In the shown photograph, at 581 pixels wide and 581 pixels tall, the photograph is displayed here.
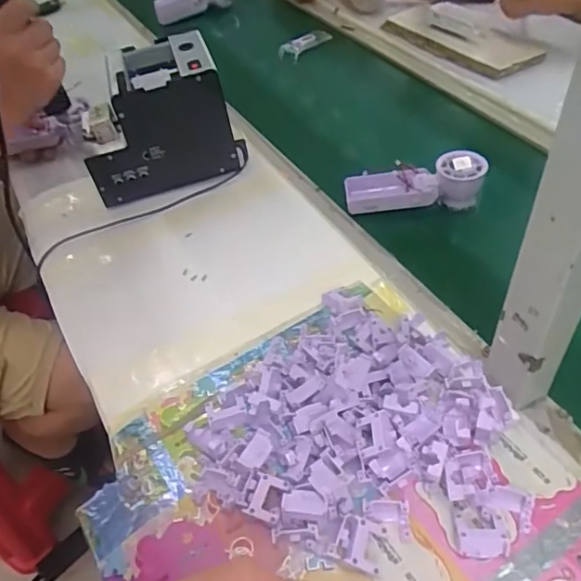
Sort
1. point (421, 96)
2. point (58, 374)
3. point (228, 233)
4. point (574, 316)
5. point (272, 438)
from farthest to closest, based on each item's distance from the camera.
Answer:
point (421, 96) > point (58, 374) > point (228, 233) > point (272, 438) > point (574, 316)

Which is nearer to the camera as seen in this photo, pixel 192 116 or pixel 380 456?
pixel 380 456

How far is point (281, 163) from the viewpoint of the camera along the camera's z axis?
77.9 centimetres

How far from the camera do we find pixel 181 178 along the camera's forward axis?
29.03 inches

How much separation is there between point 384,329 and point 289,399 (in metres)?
0.116

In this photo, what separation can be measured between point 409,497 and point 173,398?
0.750 feet

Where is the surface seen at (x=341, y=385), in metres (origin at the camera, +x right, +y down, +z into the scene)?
(0.042, 0.079, 0.473)

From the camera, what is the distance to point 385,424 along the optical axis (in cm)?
45.7

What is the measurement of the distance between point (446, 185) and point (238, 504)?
0.445m

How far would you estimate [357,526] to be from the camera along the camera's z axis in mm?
418

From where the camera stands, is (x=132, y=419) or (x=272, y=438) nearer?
(x=272, y=438)

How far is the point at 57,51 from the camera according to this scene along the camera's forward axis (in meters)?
0.655

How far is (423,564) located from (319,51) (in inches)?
37.31

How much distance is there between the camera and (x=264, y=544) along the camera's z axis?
428 mm

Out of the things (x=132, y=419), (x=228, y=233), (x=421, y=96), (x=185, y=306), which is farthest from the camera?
(x=421, y=96)

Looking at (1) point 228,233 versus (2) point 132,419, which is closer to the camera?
(2) point 132,419

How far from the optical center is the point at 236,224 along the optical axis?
69.7 centimetres

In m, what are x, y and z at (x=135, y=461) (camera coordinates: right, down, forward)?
(-0.135, 0.149, 0.493)

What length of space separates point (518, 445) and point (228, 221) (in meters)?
0.416

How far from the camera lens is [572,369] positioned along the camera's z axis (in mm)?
796

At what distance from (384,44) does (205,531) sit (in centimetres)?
92.9

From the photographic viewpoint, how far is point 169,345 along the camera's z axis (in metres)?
0.579

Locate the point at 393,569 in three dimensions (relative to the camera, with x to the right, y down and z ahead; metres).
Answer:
(0.075, 0.202, 0.411)
